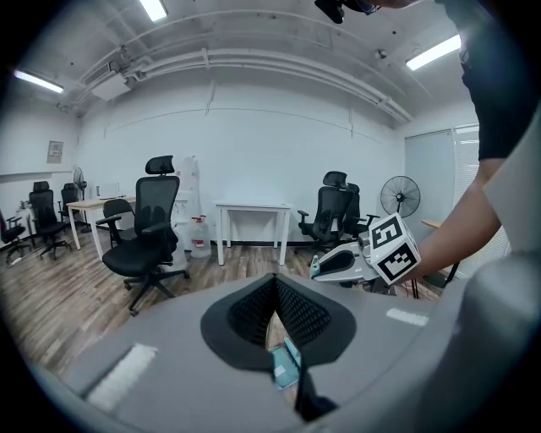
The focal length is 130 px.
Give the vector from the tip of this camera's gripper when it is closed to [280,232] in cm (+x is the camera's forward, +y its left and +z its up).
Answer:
(183.5, -13.5, -23.5)

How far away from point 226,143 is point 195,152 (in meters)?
0.463

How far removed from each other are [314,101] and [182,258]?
285.1cm

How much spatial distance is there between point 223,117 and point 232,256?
1954 mm

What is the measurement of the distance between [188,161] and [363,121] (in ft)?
9.811

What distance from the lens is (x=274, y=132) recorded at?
5.377 ft

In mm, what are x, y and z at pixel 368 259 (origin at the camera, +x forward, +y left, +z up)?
(179, -164, -76)

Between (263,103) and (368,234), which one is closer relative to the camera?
(368,234)

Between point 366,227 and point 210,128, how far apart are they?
2714 millimetres

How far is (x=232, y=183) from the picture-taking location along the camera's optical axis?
1.729 metres

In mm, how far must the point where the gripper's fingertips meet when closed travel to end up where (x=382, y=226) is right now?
195

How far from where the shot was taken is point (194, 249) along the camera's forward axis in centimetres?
148.2

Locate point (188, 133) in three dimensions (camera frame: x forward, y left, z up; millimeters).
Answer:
(1491, 1211, 1189)

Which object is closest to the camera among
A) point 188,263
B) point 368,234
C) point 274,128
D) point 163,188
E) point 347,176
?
point 368,234

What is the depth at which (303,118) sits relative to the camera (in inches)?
64.36

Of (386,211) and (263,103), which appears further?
(386,211)

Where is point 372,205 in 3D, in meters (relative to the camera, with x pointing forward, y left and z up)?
(2.067, -1.938, 0.160)

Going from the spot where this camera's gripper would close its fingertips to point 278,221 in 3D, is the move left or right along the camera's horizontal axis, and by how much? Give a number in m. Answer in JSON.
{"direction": "right", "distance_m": 0.107}

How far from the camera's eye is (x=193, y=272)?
120.1 cm

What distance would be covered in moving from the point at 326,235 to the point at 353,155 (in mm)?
1518

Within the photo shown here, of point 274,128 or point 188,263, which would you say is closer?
point 188,263

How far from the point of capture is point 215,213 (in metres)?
1.790

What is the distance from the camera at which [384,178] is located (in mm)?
1992

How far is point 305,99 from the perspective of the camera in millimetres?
1571

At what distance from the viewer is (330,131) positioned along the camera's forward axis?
1.715m

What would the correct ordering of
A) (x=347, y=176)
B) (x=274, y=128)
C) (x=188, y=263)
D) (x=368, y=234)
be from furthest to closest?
(x=347, y=176) > (x=274, y=128) > (x=188, y=263) > (x=368, y=234)

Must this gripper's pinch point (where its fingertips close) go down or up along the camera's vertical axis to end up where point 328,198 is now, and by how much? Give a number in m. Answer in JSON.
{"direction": "up", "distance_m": 0.230}
